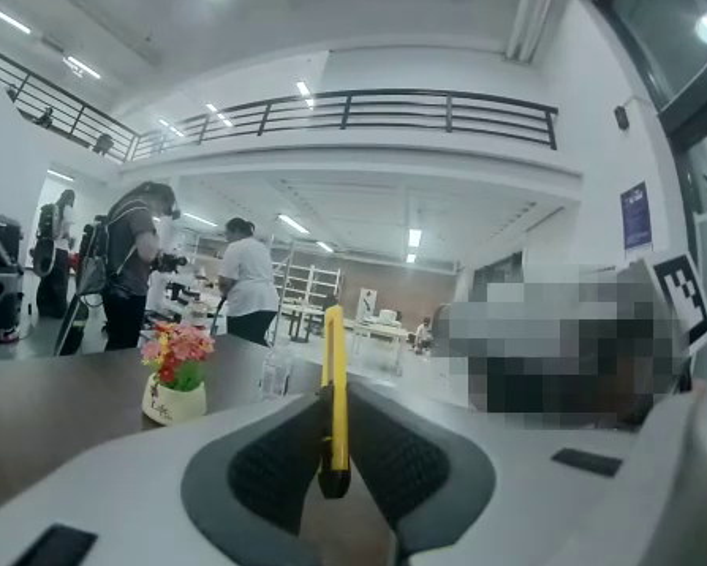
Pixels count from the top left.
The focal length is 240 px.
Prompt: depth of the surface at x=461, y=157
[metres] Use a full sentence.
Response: The z-distance from the camera to the surface at x=461, y=157 is 2.11m.

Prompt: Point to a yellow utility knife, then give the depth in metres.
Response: x=332, y=378, 0.11m

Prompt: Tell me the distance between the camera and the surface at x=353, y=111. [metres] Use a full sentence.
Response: Along the camera's viewing axis, the surface at x=353, y=111 is 2.54m out.

